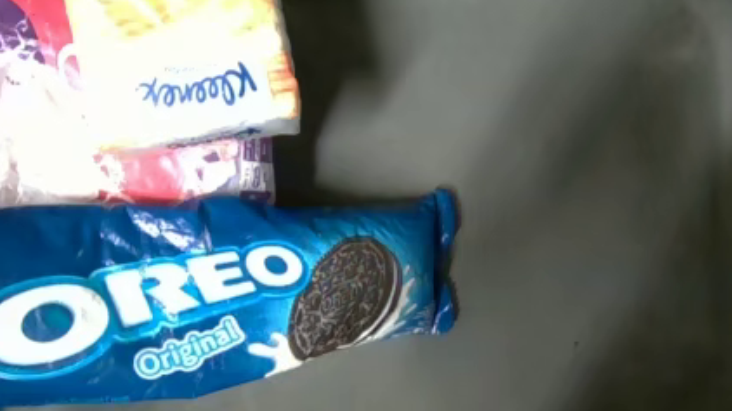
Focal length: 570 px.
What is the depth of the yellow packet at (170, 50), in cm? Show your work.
Physical size: about 5.1 cm
Opposite edges: (79, 59), (284, 40)
Size in the image = sqrt((284 - 79)^2 + (59 - 40)^2) = 206 px
Depth = focal length * physical size / size in the image = 570 * 5.1 / 206 = 14.1 cm
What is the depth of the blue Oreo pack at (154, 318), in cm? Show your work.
Physical size: about 5.6 cm
Opposite edges: (150, 207), (158, 398)
Size in the image = sqrt((158 - 150)^2 + (398 - 207)^2) = 191 px
Depth = focal length * physical size / size in the image = 570 * 5.6 / 191 = 16.7 cm
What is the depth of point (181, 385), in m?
0.167
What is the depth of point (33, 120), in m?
0.158
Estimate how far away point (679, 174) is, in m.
0.254
